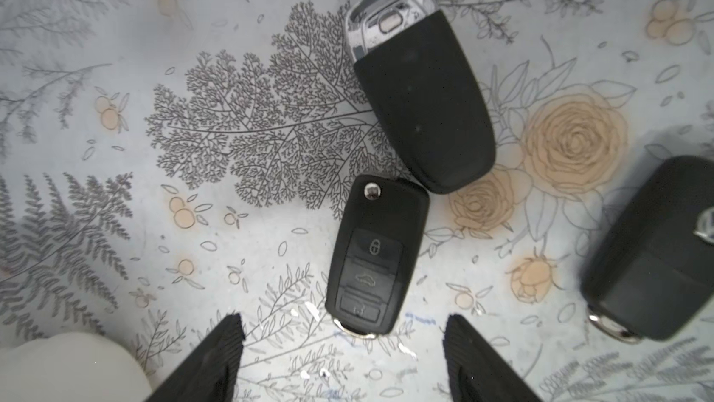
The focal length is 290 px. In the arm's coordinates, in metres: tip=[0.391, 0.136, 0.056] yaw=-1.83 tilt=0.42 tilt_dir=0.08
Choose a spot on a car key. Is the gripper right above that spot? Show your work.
Car key: pixel (376, 253)
Where the gripper would land: (353, 293)
Error right in the picture ≈ 0.009 m
Error up in the picture ≈ 0.017 m
Picture right, in the arm's axes = (cos(yaw), sin(yaw)) = (cos(-1.83), sin(-1.83)) = (-0.256, -0.967)
Picture up, in the arm's axes = (-sin(yaw), cos(yaw)) = (0.967, -0.256)
Move = error right * picture right + error up * picture up = 0.009 * (-0.256, -0.967) + 0.017 * (0.967, -0.256) = (0.014, -0.013) m
New position = tip + move = (0.391, 0.136) + (0.014, -0.013) = (0.405, 0.123) m
Distance to move = sqrt(0.014^2 + (-0.013)^2) = 0.019 m
Lined up (within 0.02 m)? 0.019 < 0.02, so yes
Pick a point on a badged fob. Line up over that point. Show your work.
Badged fob: pixel (667, 253)
Where the gripper would land: (353, 293)
Error right in the picture ≈ 0.114 m
Error up in the picture ≈ 0.022 m
Picture right, in the arm's axes = (cos(yaw), sin(yaw)) = (cos(-1.83), sin(-1.83)) = (-0.256, -0.967)
Picture up, in the arm's axes = (-sin(yaw), cos(yaw)) = (0.967, -0.256)
Move = error right * picture right + error up * picture up = 0.114 * (-0.256, -0.967) + 0.022 * (0.967, -0.256) = (-0.008, -0.116) m
New position = tip + move = (0.391, 0.136) + (-0.008, -0.116) = (0.383, 0.020) m
Distance to move = sqrt((-0.008)^2 + (-0.116)^2) = 0.116 m
Already lined up (within 0.02 m)? 0.116 >= 0.02, so no
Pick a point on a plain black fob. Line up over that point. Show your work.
Plain black fob: pixel (425, 102)
Where the gripper would land: (353, 293)
Error right in the picture ≈ 0.027 m
Error up in the picture ≈ 0.073 m
Picture right, in the arm's axes = (cos(yaw), sin(yaw)) = (cos(-1.83), sin(-1.83)) = (-0.256, -0.967)
Picture up, in the arm's axes = (-sin(yaw), cos(yaw)) = (0.967, -0.256)
Move = error right * picture right + error up * picture up = 0.027 * (-0.256, -0.967) + 0.073 * (0.967, -0.256) = (0.064, -0.045) m
New position = tip + move = (0.391, 0.136) + (0.064, -0.045) = (0.455, 0.091) m
Distance to move = sqrt(0.064^2 + (-0.045)^2) = 0.078 m
Already lined up (within 0.02 m)? 0.078 >= 0.02, so no
